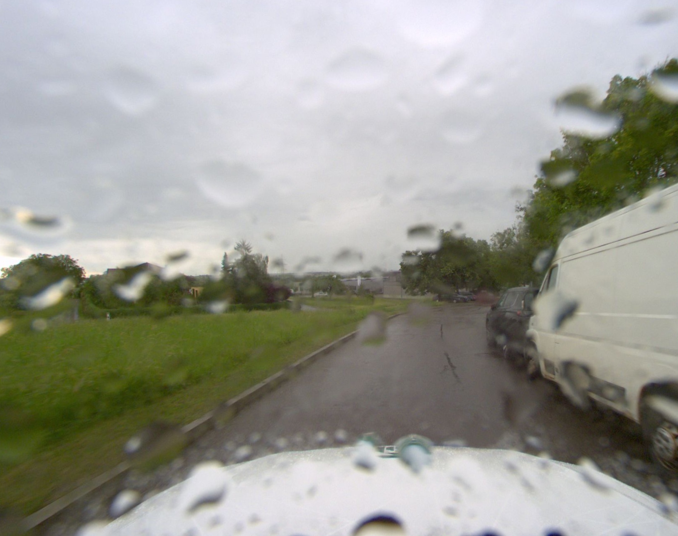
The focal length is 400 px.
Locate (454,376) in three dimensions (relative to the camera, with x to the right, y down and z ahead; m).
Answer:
(2.15, 2.00, 7.17)

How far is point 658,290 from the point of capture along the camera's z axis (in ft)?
9.96

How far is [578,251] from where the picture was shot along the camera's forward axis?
4712 mm

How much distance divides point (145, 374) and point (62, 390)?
38.2 inches

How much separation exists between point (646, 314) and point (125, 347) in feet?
27.8

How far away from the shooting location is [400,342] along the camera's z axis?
12.7m

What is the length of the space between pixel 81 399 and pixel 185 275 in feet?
261

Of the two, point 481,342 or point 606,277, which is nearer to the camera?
point 606,277

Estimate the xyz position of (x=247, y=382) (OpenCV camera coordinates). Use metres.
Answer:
(-1.48, 1.89, 6.84)

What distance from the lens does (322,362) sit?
30.7 ft

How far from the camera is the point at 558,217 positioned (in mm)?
8673

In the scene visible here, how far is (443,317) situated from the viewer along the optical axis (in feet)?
83.7

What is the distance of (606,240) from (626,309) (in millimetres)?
892

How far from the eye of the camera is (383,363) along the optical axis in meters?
8.92

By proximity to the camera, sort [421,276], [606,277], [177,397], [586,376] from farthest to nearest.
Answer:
[421,276] > [177,397] > [586,376] > [606,277]

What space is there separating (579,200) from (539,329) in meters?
3.25

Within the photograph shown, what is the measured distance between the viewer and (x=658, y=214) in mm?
3136

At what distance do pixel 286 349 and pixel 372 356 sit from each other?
7.48ft

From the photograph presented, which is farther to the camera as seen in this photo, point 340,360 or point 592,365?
point 340,360

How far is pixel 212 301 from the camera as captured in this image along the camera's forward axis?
8265 centimetres

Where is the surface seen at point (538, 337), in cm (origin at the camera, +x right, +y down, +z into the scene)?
(313, 108, 593)

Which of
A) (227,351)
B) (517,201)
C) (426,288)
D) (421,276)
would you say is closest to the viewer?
(227,351)

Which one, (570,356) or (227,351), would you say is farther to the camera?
(227,351)
